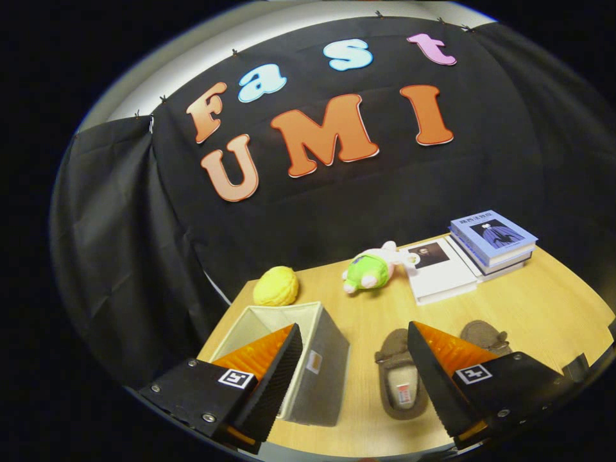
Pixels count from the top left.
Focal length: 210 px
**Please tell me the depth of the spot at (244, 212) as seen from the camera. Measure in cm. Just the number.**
93.7

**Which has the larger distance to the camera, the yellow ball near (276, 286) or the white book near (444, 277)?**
yellow ball

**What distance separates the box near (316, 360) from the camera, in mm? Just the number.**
247

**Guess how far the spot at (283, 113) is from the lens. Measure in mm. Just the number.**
723

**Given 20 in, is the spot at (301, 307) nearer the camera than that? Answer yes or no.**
Yes

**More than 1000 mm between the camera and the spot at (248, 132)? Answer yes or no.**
No

